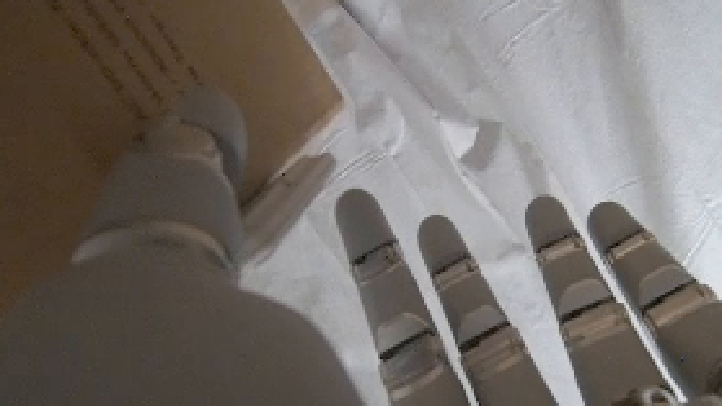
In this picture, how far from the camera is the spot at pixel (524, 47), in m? ~0.752 m
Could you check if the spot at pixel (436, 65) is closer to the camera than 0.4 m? no
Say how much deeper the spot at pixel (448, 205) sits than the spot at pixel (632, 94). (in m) ~0.177 m
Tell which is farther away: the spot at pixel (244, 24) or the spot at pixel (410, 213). the spot at pixel (410, 213)
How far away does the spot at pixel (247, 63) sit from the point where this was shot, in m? ~0.178 m
